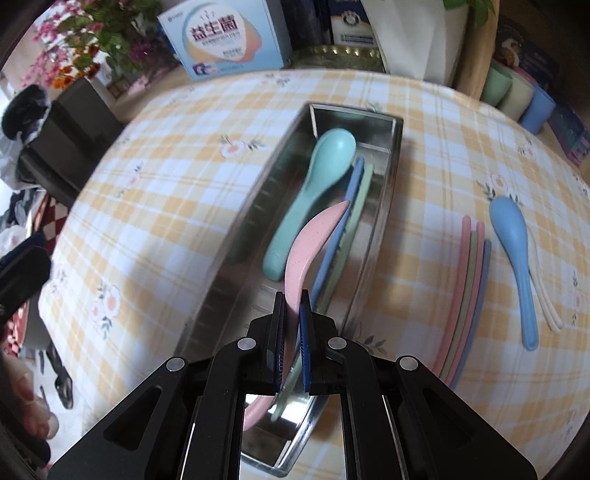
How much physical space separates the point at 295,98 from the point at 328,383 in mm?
319

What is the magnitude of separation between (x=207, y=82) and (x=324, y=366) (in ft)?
1.67

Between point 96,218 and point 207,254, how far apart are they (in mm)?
246

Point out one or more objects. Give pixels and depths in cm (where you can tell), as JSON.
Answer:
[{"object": "cream spoon", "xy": [546, 295]}, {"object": "pink spoon", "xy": [310, 243]}, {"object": "blue spoon", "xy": [516, 258]}, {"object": "mint spoon", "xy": [313, 192], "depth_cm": 17.6}]

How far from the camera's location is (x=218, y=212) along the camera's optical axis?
0.21 metres

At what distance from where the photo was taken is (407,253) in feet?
0.53

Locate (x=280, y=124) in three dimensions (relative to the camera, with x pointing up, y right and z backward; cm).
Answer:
(14.4, -1.3, -24.6)

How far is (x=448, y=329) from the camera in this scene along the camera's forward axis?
130 millimetres

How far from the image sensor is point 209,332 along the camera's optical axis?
0.470 ft

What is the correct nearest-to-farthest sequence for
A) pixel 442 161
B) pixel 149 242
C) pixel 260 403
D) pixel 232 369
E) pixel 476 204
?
1. pixel 232 369
2. pixel 260 403
3. pixel 476 204
4. pixel 442 161
5. pixel 149 242

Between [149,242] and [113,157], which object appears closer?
[149,242]

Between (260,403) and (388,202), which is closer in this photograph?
(260,403)

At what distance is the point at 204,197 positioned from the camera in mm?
219

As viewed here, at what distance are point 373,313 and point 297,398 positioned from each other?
8.0cm

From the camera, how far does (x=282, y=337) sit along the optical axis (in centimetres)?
8.4

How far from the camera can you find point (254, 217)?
16.1 cm

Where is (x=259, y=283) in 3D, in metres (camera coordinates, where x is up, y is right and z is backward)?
(-0.029, -0.024, -0.171)

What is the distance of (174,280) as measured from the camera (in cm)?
18.7
